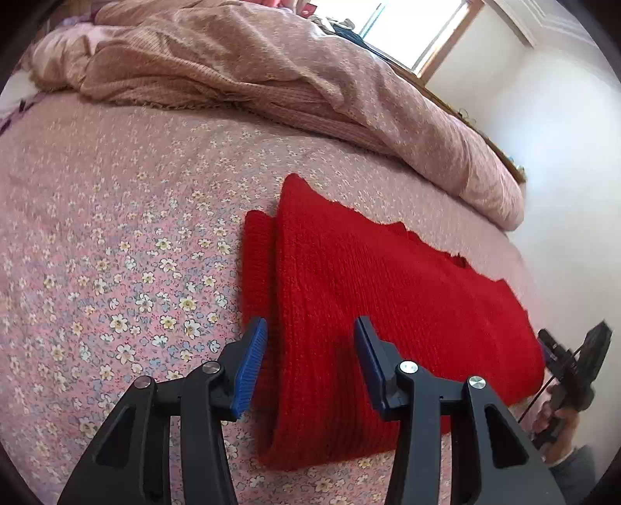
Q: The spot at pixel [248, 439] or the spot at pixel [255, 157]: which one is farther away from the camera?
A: spot at pixel [255, 157]
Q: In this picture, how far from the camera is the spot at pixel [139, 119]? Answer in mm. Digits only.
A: 220
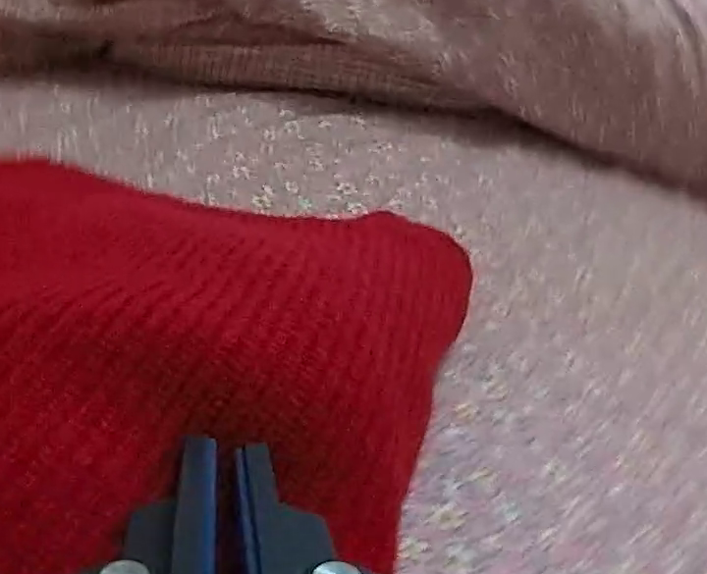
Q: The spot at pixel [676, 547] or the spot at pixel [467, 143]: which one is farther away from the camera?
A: spot at pixel [467, 143]
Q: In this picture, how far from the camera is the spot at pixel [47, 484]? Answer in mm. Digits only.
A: 92
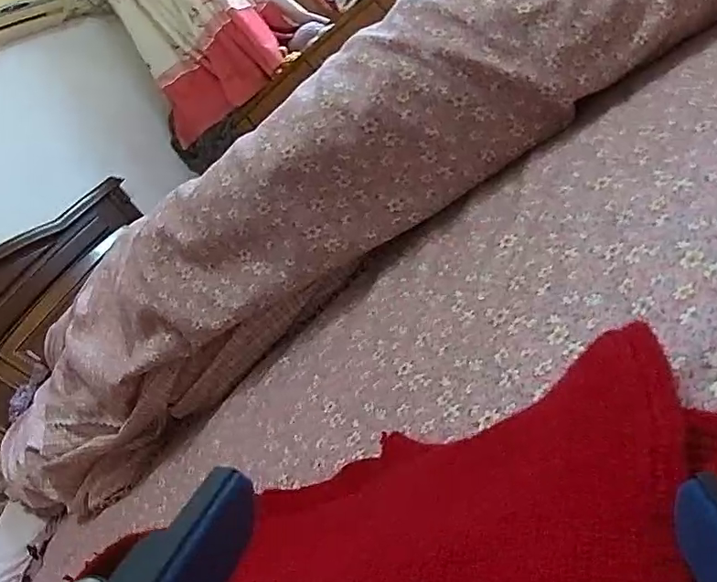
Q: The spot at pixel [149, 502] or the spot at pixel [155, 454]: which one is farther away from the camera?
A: spot at pixel [155, 454]
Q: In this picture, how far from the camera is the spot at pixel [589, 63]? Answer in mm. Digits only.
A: 363
